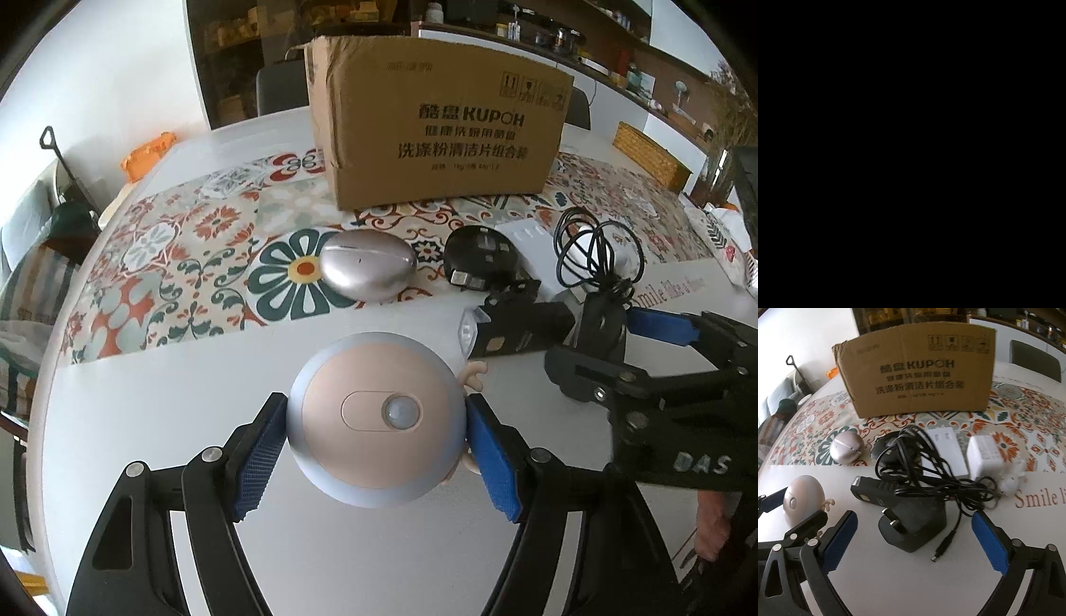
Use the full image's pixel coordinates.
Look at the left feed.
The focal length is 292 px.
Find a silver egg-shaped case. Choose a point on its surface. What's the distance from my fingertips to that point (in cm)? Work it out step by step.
Where the fingertips would meet: at (375, 398), depth ≈ 13.1 cm
Silver egg-shaped case: at (367, 273), depth ≈ 16.8 cm
Ahead = object depth - fingertip depth = 16.8 - 13.1 = 3.7 cm
Right of the fingertips ≈ -0.5 cm
Down from the fingertips ≈ -6.3 cm
Total distance = sqrt(ahead^2 + right^2 + down^2) = sqrt(3.7^2 + (-0.5)^2 + (-6.3)^2) = 7.3 cm
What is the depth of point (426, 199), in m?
0.253
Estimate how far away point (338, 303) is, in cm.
18.6
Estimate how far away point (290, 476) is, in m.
0.127
